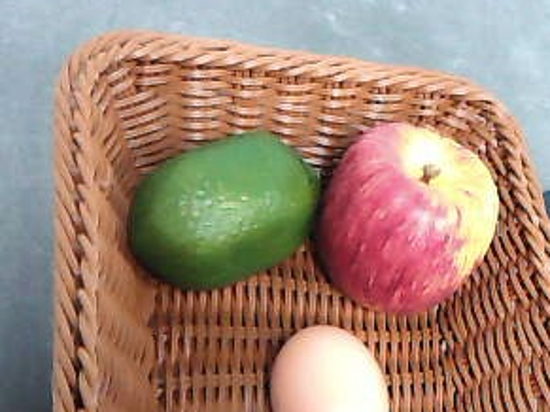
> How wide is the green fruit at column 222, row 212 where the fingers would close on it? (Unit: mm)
Around 51 millimeters.
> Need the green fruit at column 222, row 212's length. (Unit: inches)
Around 3.1 inches.
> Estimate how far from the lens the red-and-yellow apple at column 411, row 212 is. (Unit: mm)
Around 324 millimeters.
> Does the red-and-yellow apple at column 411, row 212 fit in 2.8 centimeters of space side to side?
No.
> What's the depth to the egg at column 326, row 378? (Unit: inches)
Around 12.4 inches.
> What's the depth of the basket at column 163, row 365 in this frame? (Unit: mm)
Around 338 millimeters.
